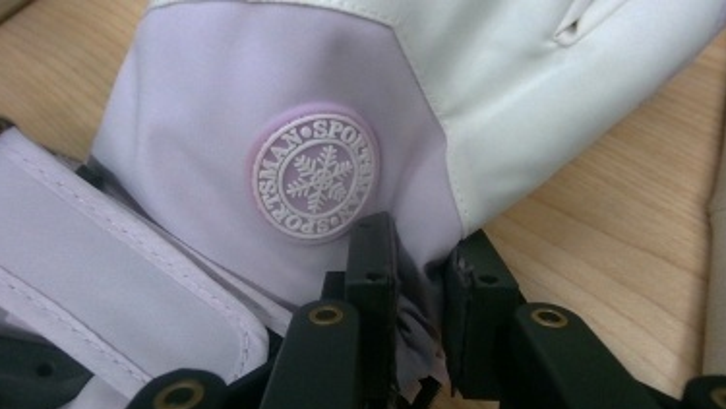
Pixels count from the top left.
Q: Can I get the width of the round pale badge at (316,157)?
(a) 2.4 centimetres
(b) 4.7 centimetres
A: (a) 2.4 centimetres
